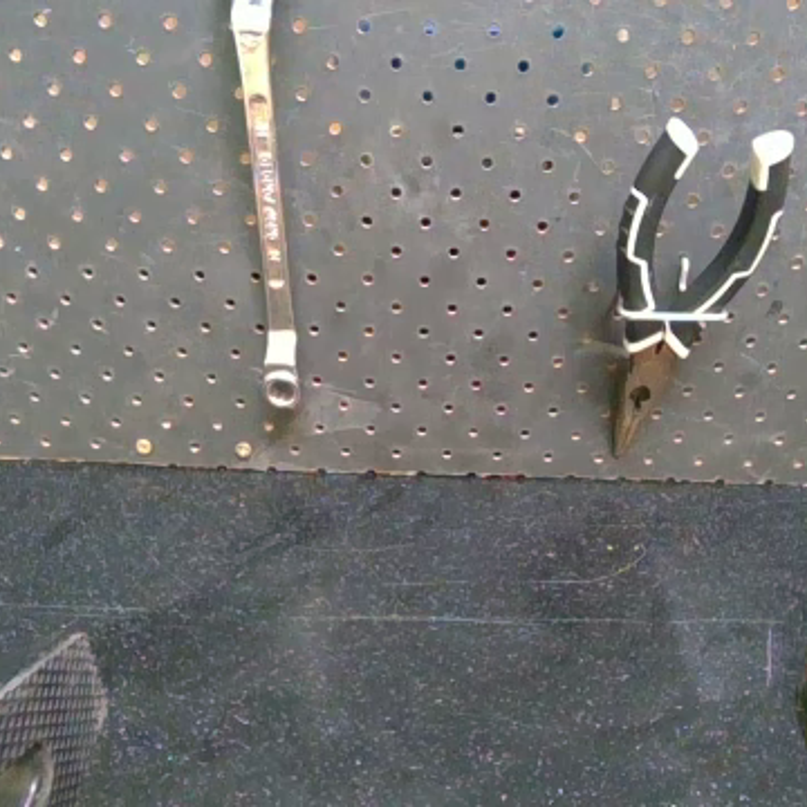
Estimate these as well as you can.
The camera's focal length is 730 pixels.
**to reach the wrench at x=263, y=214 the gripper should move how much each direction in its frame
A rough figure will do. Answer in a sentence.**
The three-part move needed to put the fingertips on the wrench at x=263, y=214 is 9 centimetres left, 1 centimetre up and 24 centimetres forward.

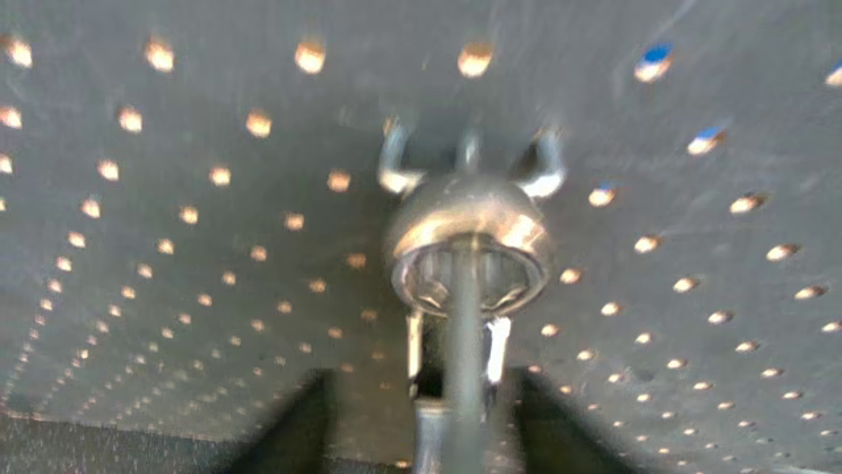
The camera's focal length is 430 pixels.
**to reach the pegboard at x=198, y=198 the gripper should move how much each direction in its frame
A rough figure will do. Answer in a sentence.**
The three-part move needed to put the fingertips on the pegboard at x=198, y=198 is 5 centimetres left, 4 centimetres up and 2 centimetres forward.

